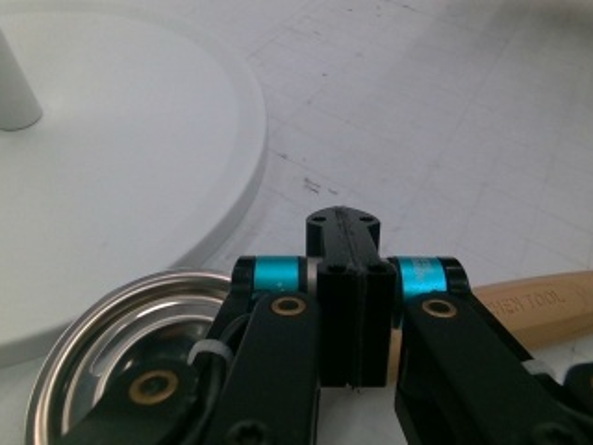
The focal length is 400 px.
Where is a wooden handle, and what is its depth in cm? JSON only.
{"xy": [553, 308], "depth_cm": 12.8}
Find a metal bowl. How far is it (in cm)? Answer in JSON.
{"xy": [145, 323], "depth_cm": 10.4}
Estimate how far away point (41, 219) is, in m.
0.139
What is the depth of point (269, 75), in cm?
21.9
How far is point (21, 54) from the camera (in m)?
0.195
